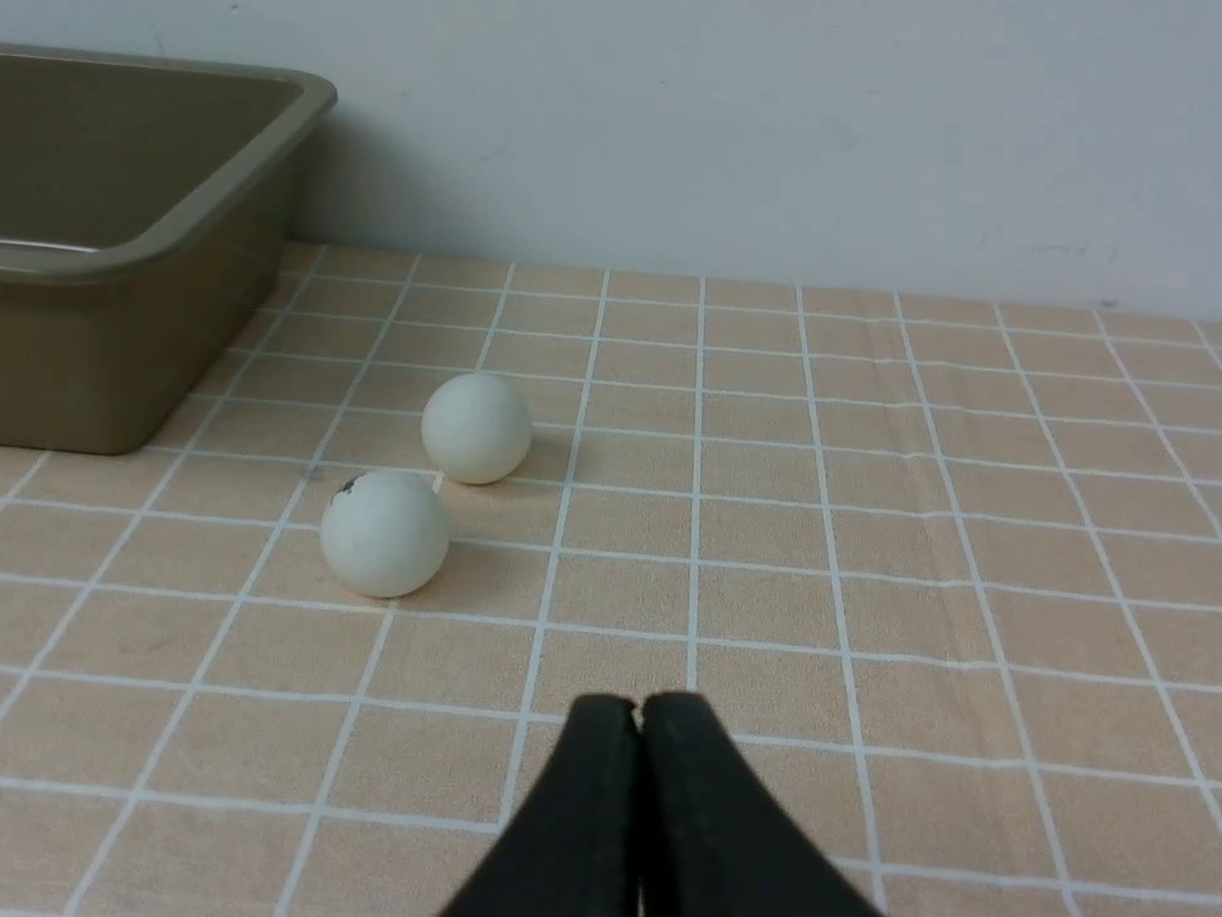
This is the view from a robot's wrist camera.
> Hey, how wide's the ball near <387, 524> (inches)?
1.5
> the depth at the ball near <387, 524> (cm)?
35.0
